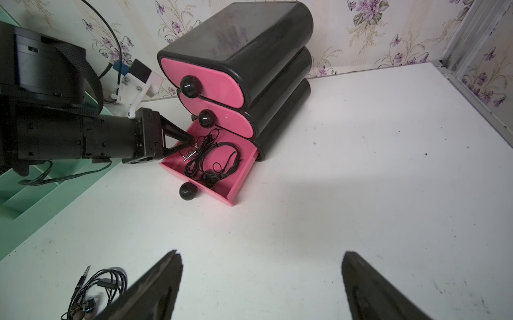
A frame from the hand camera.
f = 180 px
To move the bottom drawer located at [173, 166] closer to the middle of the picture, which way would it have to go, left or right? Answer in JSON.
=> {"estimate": "right"}
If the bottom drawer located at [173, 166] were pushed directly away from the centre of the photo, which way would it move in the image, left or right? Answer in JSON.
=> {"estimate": "left"}
